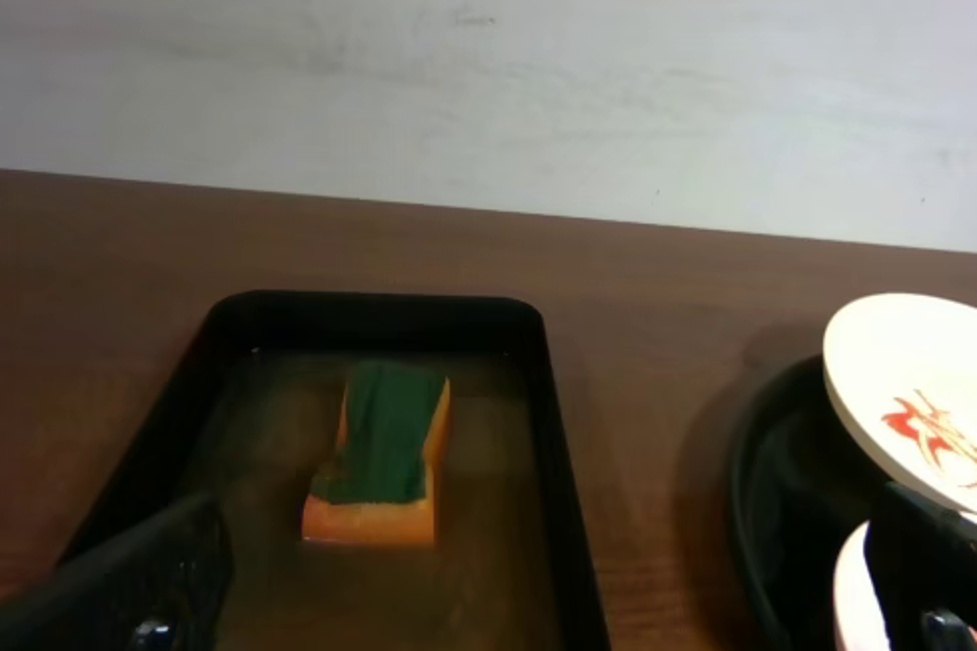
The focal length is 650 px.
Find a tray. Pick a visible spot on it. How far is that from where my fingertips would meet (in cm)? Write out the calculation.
Where the fingertips would meet: pixel (545, 525), depth ≈ 9.5 cm
Tray: pixel (492, 592), depth ≈ 27.0 cm
Ahead = object depth - fingertip depth = 27.0 - 9.5 = 17.5 cm
Right of the fingertips ≈ -2.4 cm
Down from the fingertips ≈ 9.0 cm
Total distance = √(ahead² + right² + down²) = √(17.5² + (-2.4)² + 9.0²) = 19.8 cm
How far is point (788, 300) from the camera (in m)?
0.531
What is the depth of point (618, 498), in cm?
32.6
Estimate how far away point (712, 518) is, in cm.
32.1
